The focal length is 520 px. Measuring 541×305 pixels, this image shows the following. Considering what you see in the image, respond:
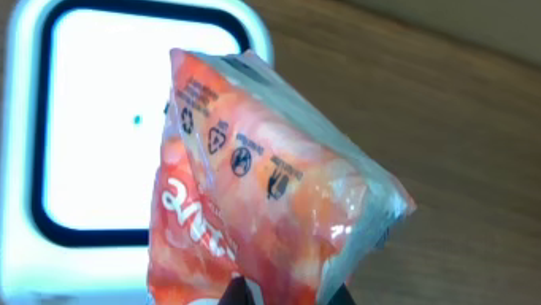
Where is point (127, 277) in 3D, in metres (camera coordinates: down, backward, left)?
(0.043, -0.183, 0.049)

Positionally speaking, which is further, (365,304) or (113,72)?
(365,304)

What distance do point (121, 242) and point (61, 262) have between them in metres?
0.020

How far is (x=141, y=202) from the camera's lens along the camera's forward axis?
0.183 m

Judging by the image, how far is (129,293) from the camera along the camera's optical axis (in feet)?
0.621

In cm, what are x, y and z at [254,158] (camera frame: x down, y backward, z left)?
(0.1, -8.7, 0.3)

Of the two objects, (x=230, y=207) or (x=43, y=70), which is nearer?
(x=230, y=207)

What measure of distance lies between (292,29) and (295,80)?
33mm

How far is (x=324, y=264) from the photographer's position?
0.080m

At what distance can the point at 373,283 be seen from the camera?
0.281 metres

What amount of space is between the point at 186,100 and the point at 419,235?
23.0 centimetres

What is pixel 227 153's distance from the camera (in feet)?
0.298

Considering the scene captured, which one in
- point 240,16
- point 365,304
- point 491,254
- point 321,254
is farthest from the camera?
point 491,254

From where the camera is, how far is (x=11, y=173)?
172mm

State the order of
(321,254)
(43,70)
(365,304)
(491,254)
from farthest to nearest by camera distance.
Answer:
(491,254), (365,304), (43,70), (321,254)

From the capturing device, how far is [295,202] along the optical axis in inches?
3.19

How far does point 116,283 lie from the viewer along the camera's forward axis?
0.183 meters

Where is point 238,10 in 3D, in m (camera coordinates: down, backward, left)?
(-0.054, -0.193, 0.012)

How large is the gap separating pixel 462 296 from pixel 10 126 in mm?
249

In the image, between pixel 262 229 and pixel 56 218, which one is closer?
pixel 262 229

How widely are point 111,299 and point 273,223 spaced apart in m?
0.131

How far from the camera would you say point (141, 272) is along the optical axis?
184 millimetres

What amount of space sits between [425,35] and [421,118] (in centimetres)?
6.0
